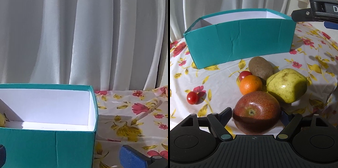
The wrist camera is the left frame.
Checking: how far is the teal box at <36, 150> from my camera right now? Tell me briefly. Roughly 0.23 m from the viewpoint.
depth from camera for the spot at <109, 86>
Tell me briefly. Roughly 0.69 m.
What's the depth to the spot at <21, 164>? Tell me briefly. 0.24 m, roughly.
Not the pixel distance, the real one: how far is the spot at <143, 70> from the teal box at <36, 150>? Answer in a sentence. I'd say 0.59 m.
I'd like the distance from the camera to the spot at <39, 94>. Answer in a sentence. It's about 0.43 m away.
How far back from the lens is the spot at <147, 160>? Tell me briefly. Estimated at 0.09 m.
More than 0.4 m between the camera and the spot at <123, 30>? yes
dist the spot at <39, 94> to the spot at <147, 160>? Answer in a sentence. It's about 0.37 m.
